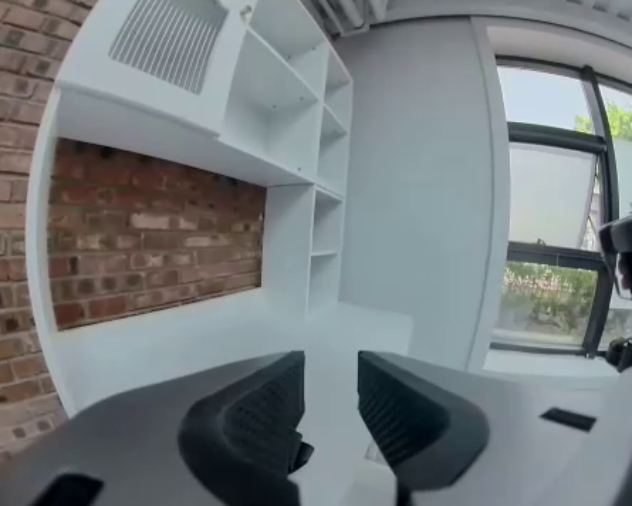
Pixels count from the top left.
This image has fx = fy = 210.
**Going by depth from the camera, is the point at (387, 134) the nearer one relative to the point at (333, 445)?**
no

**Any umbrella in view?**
no

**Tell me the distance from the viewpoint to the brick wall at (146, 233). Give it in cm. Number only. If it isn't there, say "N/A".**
53.7

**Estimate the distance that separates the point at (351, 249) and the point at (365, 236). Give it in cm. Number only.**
11.7

